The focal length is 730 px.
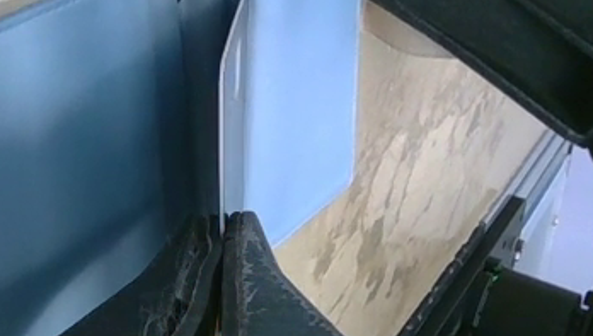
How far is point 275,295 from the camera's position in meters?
0.099

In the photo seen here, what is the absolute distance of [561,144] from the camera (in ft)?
2.206

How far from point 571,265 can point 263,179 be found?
644 mm

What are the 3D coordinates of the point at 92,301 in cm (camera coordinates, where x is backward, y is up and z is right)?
(-15.5, -2.8, -4.3)

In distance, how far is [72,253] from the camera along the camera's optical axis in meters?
0.144

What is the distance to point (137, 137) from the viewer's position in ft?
0.494

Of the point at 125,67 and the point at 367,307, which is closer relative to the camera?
the point at 125,67

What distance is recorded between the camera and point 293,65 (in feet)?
0.617

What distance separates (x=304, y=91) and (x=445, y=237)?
0.252m

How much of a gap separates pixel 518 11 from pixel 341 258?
12.6 centimetres

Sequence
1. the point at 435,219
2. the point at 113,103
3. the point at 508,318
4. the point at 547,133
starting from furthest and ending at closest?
1. the point at 547,133
2. the point at 508,318
3. the point at 435,219
4. the point at 113,103

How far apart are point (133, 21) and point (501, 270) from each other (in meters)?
0.389

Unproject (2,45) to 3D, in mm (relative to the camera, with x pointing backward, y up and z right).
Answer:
(-115, 20, -48)

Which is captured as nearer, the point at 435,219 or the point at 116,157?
the point at 116,157

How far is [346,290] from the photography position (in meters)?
0.309

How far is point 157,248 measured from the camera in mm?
168

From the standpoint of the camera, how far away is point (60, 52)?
12.5 cm

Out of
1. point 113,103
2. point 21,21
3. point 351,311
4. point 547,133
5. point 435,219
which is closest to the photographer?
point 21,21

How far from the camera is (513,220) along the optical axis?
0.531m

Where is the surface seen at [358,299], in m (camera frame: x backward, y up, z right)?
(-0.325, -0.056, 0.026)

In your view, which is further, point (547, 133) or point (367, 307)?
point (547, 133)

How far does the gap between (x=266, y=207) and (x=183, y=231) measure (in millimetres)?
71

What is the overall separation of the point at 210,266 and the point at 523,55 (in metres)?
0.136
